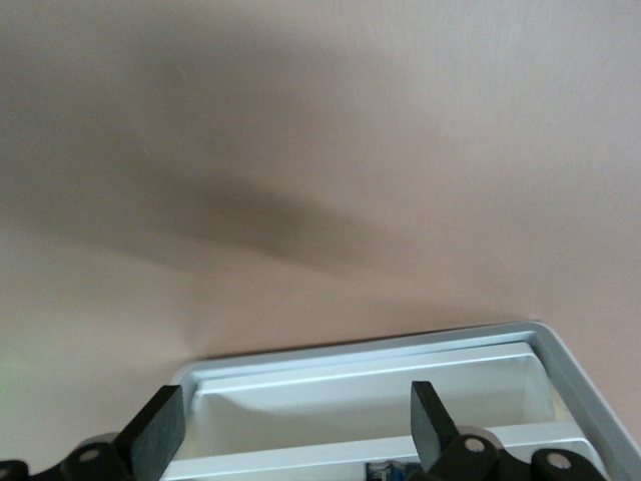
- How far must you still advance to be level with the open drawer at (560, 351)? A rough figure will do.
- Roughly 92 millimetres.
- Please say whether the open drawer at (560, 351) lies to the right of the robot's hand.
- yes
